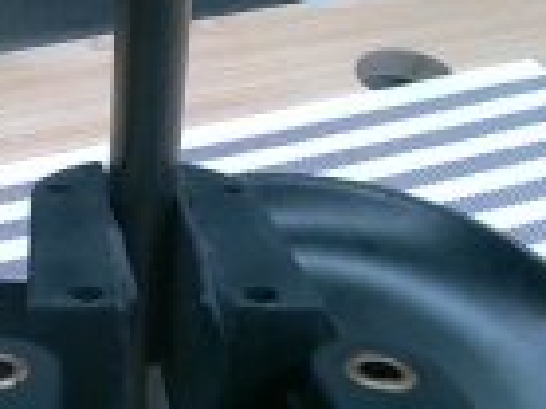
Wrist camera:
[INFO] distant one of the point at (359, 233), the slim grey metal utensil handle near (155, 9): the point at (359, 233)
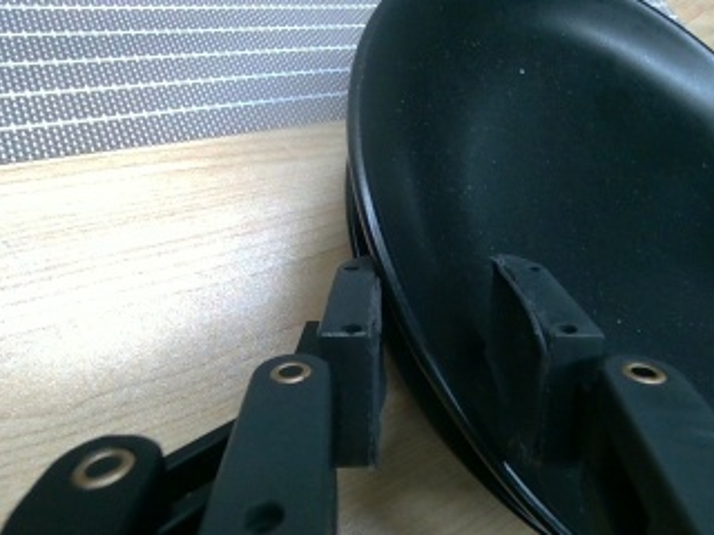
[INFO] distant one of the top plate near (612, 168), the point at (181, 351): the top plate near (612, 168)
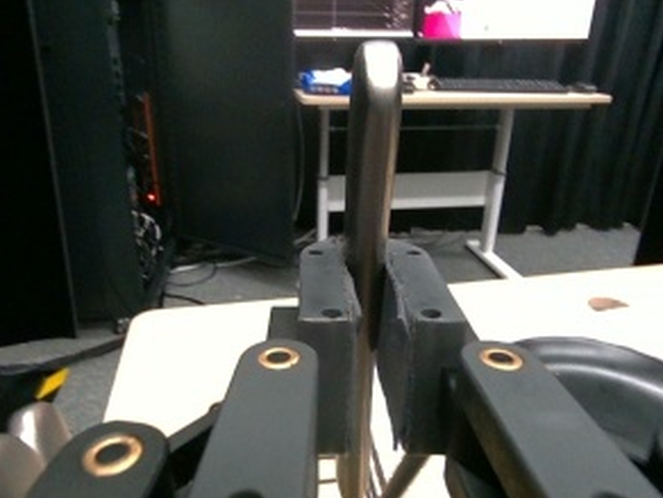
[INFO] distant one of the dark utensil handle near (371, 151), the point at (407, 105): the point at (407, 105)
